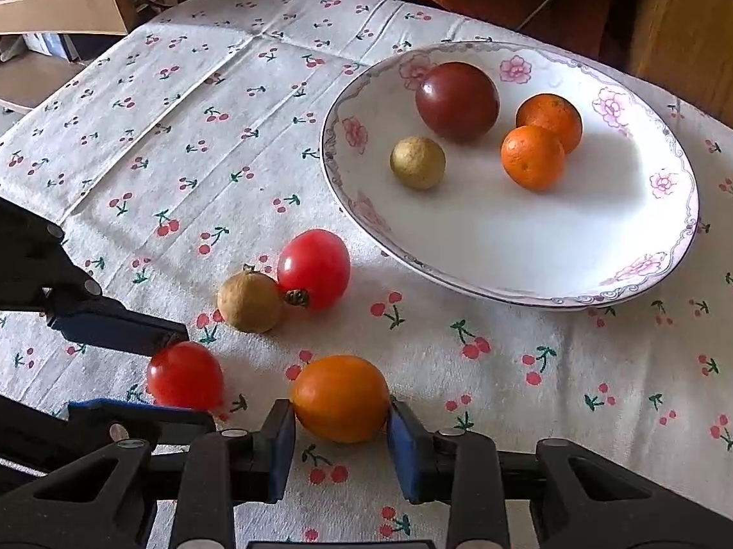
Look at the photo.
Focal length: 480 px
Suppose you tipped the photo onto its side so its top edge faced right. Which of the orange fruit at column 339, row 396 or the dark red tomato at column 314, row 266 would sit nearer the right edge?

the dark red tomato

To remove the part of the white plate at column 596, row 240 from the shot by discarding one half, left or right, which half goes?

right

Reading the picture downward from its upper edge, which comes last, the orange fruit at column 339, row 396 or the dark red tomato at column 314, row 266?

the orange fruit

